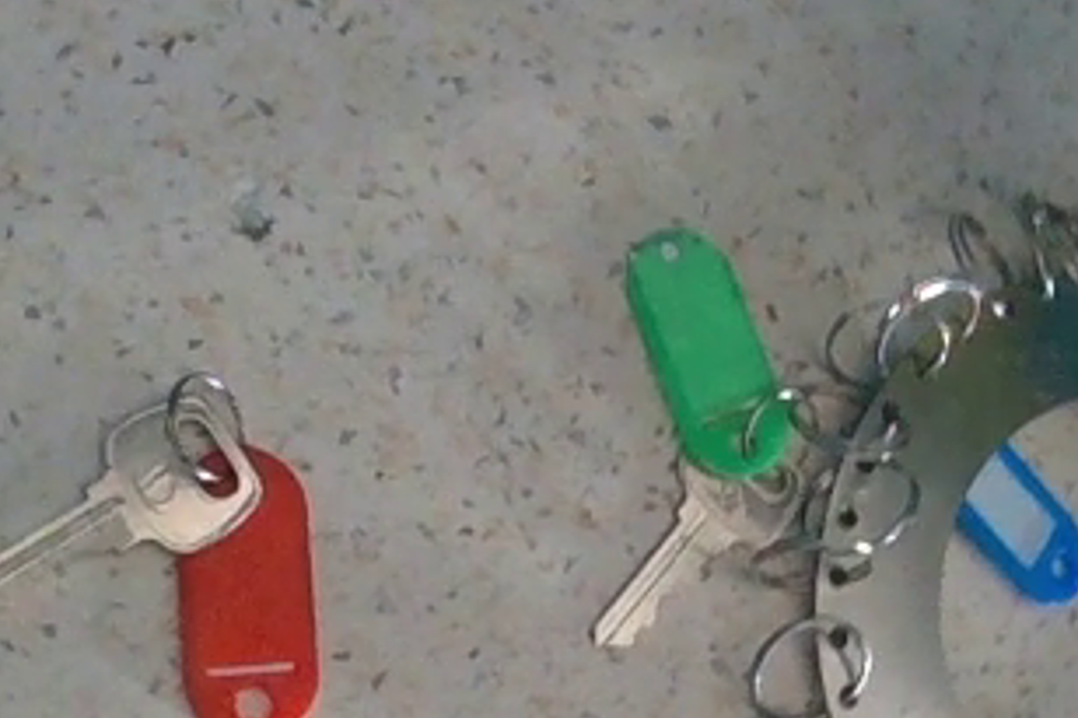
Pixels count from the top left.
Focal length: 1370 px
Check the length of the green-tagged key at pixel x=687, y=302.
Around 0.049 m, longest side.
Where along the depth axis is the green-tagged key at pixel x=687, y=302, counting from the camera?
I'd estimate 0.255 m.
Which is nearer in depth, the red key at pixel x=246, y=586 or the blue-tagged key at pixel x=1016, y=516?
The red key, it seems.
If you measured straight from the green-tagged key at pixel x=687, y=302 to the red key at pixel x=246, y=586 with a ruler, what would you get?
The distance is about 0.098 m.
